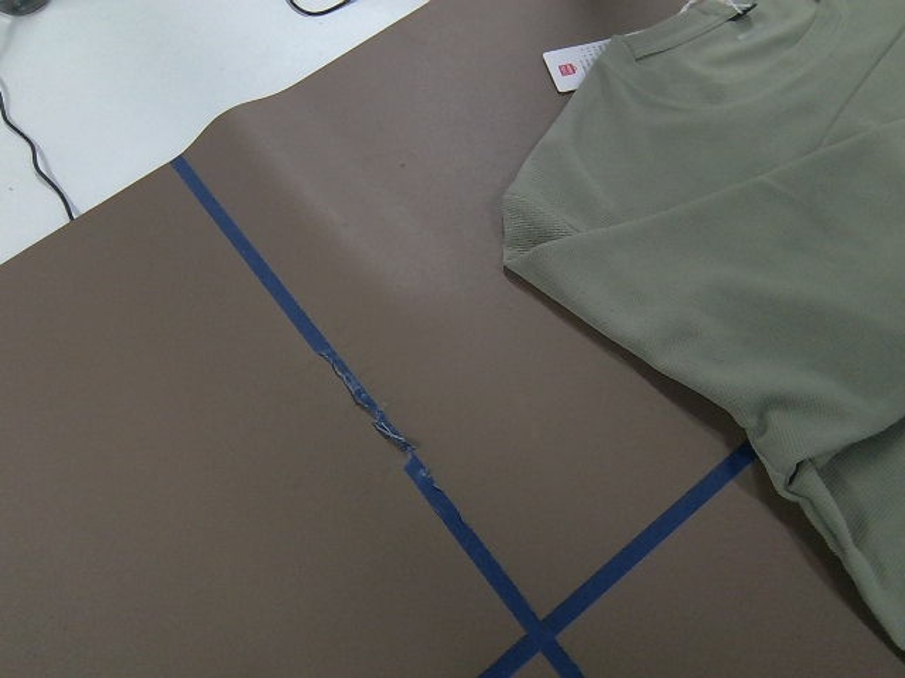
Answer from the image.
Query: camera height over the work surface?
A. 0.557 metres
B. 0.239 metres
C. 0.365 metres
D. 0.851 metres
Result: C
